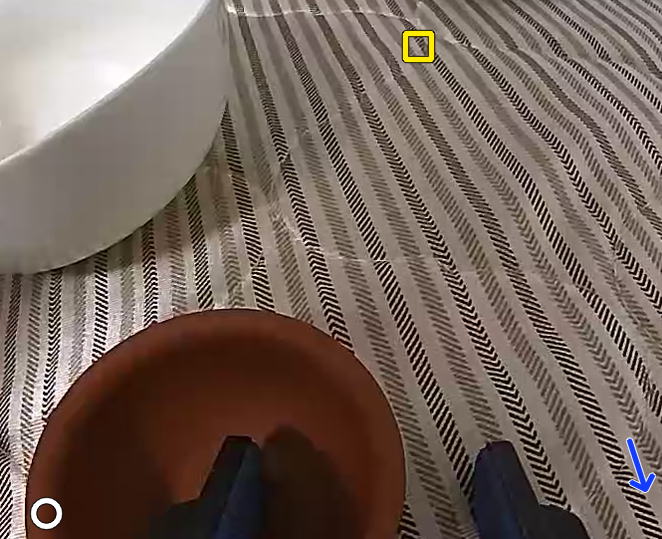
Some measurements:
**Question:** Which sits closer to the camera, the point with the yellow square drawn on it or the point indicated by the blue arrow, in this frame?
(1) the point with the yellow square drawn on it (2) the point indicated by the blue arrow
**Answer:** (2) the point indicated by the blue arrow

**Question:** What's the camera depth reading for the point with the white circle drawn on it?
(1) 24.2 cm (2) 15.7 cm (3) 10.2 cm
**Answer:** (3) 10.2 cm

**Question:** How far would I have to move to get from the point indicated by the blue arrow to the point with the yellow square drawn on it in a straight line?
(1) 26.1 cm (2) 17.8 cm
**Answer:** (2) 17.8 cm

